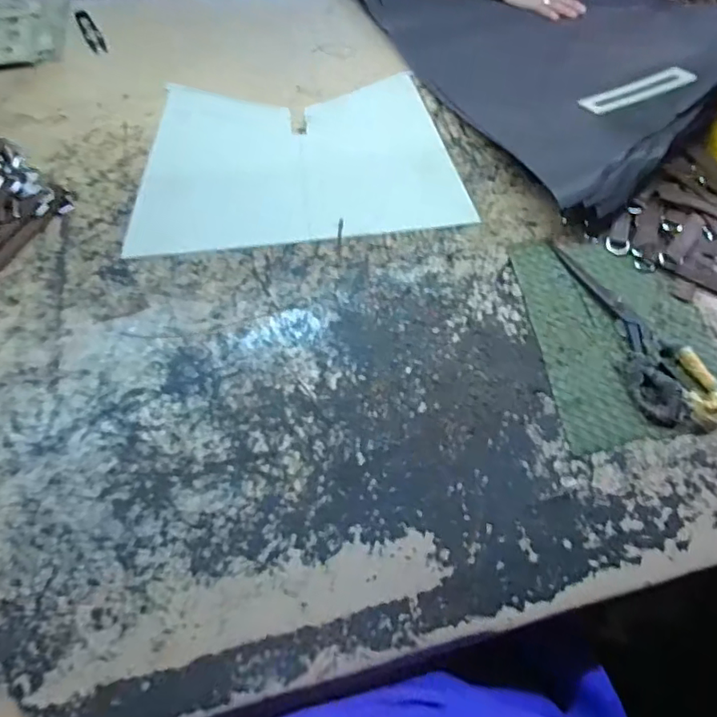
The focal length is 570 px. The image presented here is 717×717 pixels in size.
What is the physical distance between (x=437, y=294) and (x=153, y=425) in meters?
0.29

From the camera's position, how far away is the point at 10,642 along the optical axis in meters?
0.48

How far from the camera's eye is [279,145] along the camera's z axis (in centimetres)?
71.6

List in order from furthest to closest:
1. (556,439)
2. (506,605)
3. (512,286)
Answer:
(512,286) → (556,439) → (506,605)

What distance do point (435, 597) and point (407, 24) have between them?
799 millimetres

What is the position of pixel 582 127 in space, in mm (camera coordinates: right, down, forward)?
(296, -301, 677)

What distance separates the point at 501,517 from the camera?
19.49 inches

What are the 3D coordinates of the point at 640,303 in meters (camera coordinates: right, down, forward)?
(0.311, -0.060, 0.589)

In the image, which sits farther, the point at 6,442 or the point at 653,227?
the point at 653,227

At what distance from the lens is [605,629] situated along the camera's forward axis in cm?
98.2

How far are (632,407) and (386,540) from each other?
0.26 metres

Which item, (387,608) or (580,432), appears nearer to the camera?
(387,608)

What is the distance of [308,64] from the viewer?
31.26 inches

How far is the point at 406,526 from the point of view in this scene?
1.633 feet

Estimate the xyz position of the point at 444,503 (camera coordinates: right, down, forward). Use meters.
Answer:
(0.077, 0.119, 0.505)

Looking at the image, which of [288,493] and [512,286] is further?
[512,286]

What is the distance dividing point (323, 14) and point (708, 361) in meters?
0.76

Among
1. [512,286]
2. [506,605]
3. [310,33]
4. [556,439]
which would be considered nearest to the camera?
[506,605]

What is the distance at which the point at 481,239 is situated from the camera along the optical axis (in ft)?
2.08

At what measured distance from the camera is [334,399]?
550 millimetres

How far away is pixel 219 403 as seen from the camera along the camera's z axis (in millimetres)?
557

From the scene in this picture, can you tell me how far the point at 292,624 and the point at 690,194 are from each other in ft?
2.04

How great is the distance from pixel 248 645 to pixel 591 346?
395 millimetres
